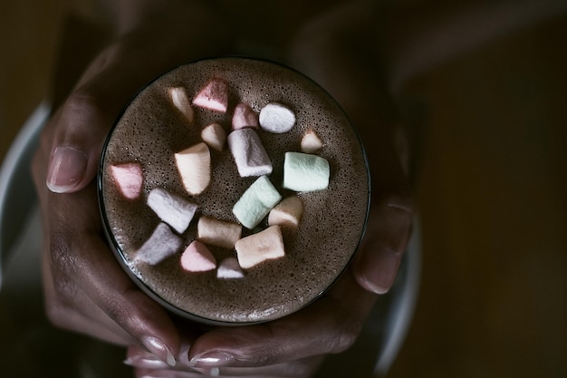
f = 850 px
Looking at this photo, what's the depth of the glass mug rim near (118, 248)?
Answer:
255 mm or so.
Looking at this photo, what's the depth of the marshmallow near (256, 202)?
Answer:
253 mm or so.
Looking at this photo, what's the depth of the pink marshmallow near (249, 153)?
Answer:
253 mm or so.
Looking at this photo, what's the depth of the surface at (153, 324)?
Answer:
275 mm or so.
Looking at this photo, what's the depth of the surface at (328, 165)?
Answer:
258 mm or so.
